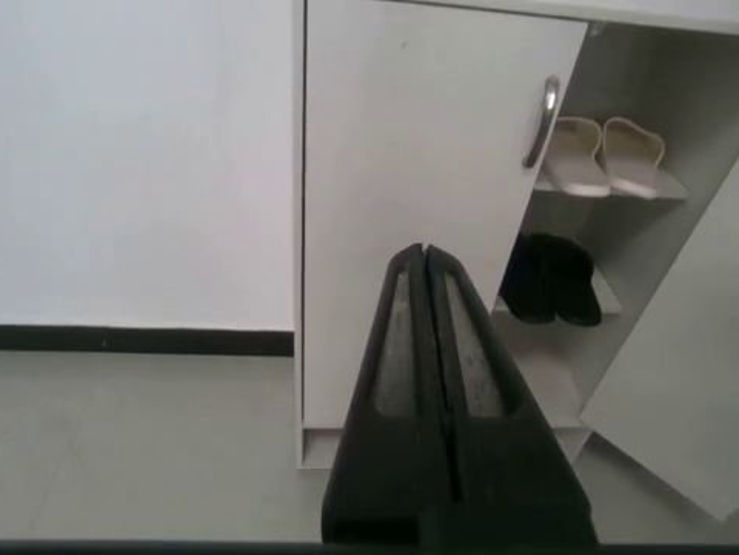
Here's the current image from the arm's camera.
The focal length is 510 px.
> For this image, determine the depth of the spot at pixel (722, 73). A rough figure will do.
61 cm
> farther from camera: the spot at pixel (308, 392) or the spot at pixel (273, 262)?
The spot at pixel (273, 262)
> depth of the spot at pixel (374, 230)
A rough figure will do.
57 cm
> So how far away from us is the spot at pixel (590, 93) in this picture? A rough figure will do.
79 cm
